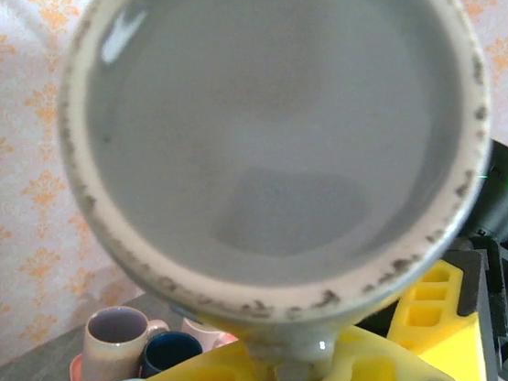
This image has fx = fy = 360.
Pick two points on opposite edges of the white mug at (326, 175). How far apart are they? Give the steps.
True size ≈ 6.1 cm
Opposite edges: (69, 175), (480, 175)
Size in the image = 480 − 69 = 411 px
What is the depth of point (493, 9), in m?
0.547
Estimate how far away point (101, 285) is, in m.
0.688
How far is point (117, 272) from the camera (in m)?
0.715
